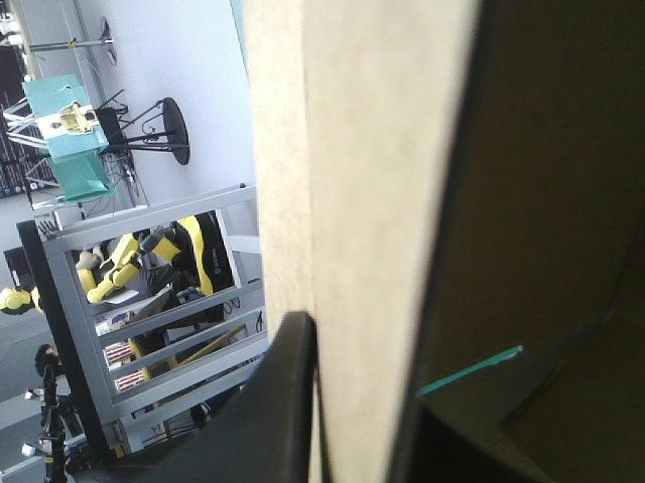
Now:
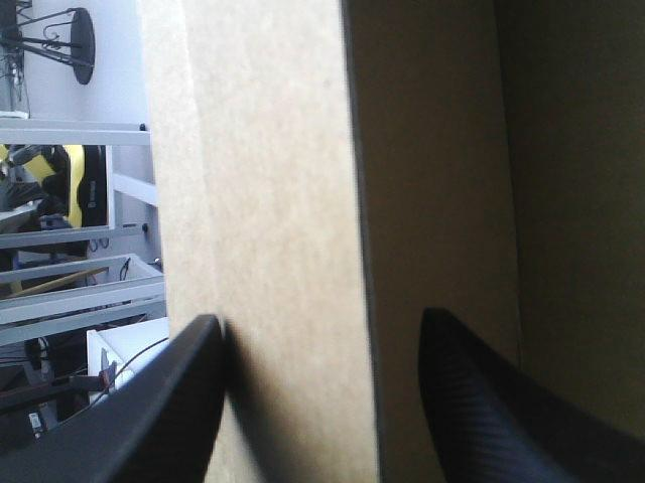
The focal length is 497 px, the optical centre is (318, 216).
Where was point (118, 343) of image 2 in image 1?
hidden
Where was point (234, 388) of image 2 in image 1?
moved
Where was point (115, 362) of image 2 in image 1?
hidden
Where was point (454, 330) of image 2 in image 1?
on the gripper
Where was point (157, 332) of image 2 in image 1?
hidden
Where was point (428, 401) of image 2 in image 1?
on the gripper
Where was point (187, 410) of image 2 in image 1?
on the gripper
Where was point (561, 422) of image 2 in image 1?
on the gripper
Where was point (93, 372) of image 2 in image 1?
hidden
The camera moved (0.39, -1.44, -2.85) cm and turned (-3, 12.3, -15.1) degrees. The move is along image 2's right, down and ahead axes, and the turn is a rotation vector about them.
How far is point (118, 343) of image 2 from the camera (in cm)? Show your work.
In image 1: hidden, so can't triangulate
Depth by eye ~ 169.3 cm
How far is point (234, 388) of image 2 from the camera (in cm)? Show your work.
In image 1: it moved, so can't triangulate
Depth by eye ~ 11.9 cm
